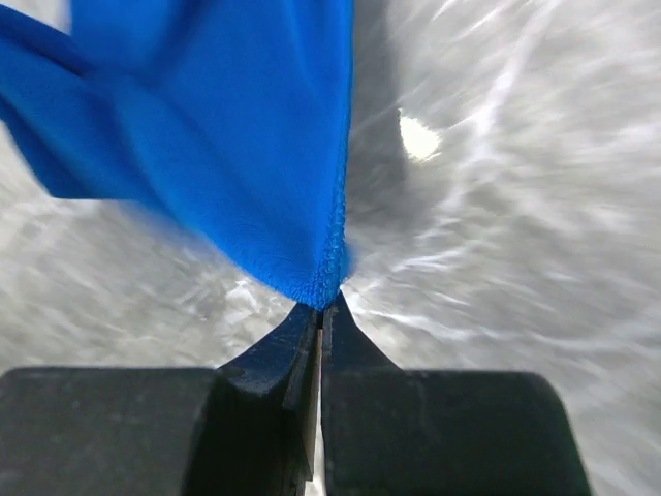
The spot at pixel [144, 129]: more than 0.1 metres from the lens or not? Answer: yes
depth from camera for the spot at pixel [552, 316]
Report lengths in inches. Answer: In camera coordinates, the spot at pixel [552, 316] has a depth of 8.1 inches.
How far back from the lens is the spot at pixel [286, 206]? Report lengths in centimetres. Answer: The depth of the spot at pixel [286, 206] is 21.4 centimetres.
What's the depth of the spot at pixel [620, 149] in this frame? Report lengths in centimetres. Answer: The estimated depth of the spot at pixel [620, 149] from the camera is 18.8 centimetres.
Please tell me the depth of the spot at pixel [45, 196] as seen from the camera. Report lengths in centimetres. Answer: The camera sees the spot at pixel [45, 196] at a depth of 30.3 centimetres.
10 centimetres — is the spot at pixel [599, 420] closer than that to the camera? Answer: no
